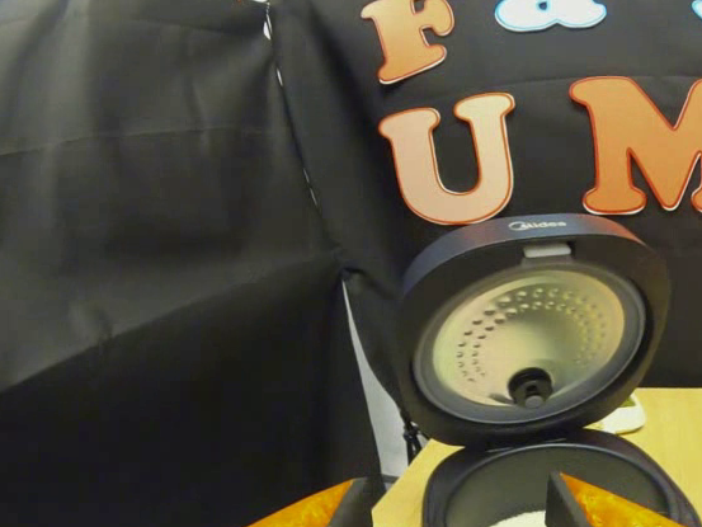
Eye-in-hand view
What's the z-distance of the spot at pixel (344, 264) from the camera, in metres? Roughly is fine.
=> 1.15 meters
Which lies at the greater depth: the spot at pixel (620, 196) or the spot at pixel (320, 113)?
=> the spot at pixel (320, 113)
Need depth of the spot at pixel (413, 130) from the camera. Measure in metres. Roughly is fine.
=> 0.89 meters
depth of the spot at pixel (618, 227)
Measure in metres. Roughly is fine.
=> 0.23 meters
How do the spot at pixel (434, 65) and the spot at pixel (403, 428) compare, which is closer to the camera?
=> the spot at pixel (434, 65)
